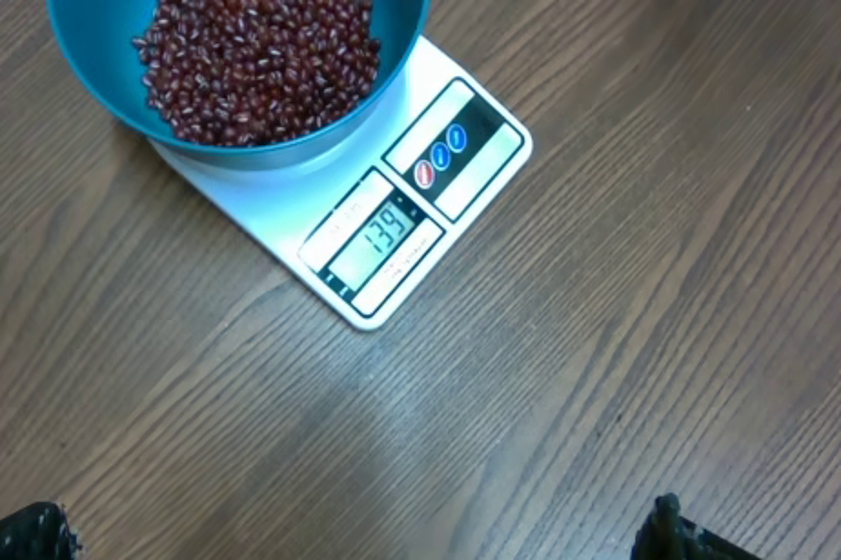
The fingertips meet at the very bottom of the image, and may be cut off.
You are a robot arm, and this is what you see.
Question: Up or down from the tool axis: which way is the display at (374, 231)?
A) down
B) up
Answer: A

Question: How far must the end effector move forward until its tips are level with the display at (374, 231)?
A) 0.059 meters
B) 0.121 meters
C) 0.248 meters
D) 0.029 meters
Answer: C

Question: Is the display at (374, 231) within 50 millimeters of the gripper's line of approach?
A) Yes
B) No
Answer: A

